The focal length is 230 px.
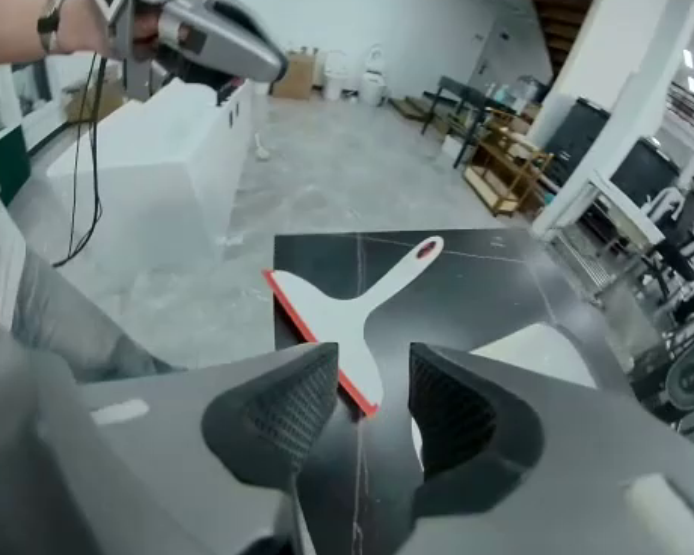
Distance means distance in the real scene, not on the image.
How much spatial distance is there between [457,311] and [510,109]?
8.673 feet

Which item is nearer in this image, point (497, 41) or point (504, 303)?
point (504, 303)

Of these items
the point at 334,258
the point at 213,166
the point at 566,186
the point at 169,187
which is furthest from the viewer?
the point at 566,186

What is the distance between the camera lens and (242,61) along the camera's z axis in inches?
4.54

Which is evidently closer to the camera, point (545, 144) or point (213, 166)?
point (213, 166)

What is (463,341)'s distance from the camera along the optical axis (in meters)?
0.255

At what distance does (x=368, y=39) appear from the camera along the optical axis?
2.519 meters

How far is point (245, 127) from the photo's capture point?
151.9cm

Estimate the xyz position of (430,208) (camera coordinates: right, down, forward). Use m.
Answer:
(0.669, -0.540, 1.689)

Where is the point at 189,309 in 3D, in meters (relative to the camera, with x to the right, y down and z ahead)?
(-0.717, 0.168, 0.972)

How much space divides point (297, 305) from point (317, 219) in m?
1.237

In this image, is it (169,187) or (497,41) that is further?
(497,41)

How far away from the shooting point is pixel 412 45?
259.9cm

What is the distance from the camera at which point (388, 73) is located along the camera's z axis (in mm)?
3021

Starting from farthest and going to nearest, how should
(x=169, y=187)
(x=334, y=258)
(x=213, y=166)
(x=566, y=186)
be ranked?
(x=566, y=186) > (x=213, y=166) > (x=169, y=187) > (x=334, y=258)

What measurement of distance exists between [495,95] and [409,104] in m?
2.052

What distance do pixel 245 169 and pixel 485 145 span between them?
2186mm

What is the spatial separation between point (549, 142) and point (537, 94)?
4.777 ft

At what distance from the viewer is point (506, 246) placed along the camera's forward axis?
1.163ft

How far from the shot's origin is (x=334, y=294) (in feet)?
0.859

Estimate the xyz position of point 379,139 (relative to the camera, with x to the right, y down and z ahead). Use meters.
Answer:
(0.351, -1.588, 2.314)

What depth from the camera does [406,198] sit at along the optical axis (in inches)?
67.47

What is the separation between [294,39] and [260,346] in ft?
14.003
